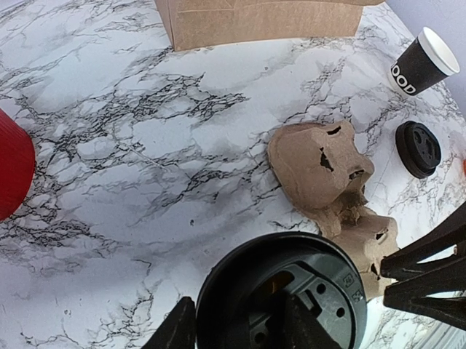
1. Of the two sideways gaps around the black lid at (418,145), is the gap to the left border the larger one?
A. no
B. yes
B.
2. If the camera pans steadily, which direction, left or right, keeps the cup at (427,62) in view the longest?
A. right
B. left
A.
